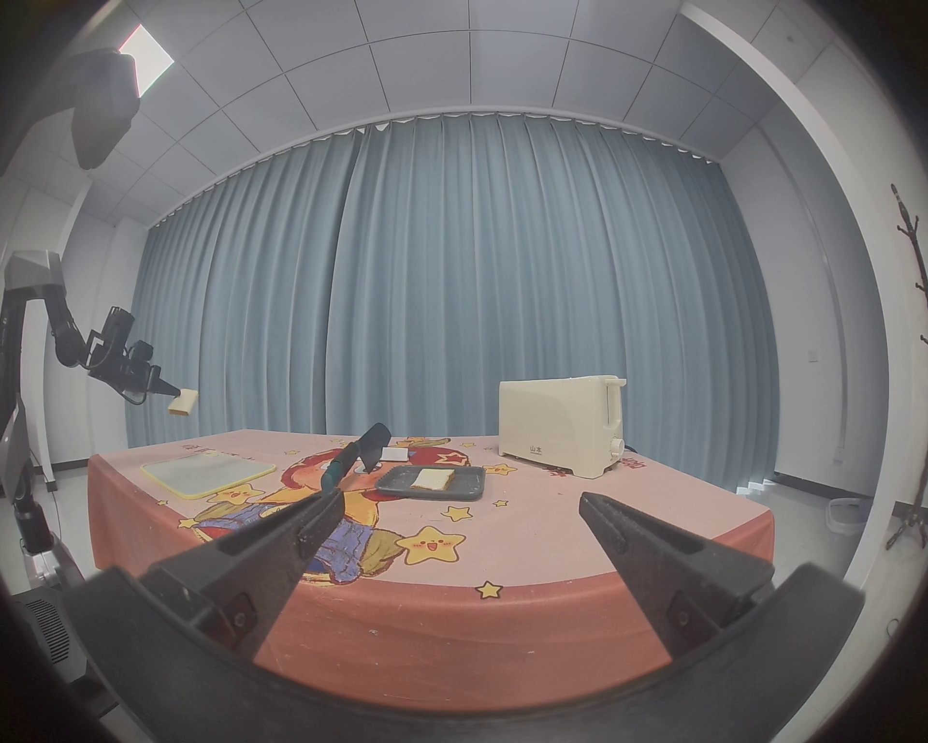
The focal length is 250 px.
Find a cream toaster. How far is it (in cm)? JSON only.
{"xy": [565, 424], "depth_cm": 38.8}
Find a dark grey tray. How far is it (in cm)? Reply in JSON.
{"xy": [465, 486], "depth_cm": 34.8}
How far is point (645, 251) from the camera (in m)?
1.24
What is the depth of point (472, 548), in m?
0.21
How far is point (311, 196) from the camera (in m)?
1.30
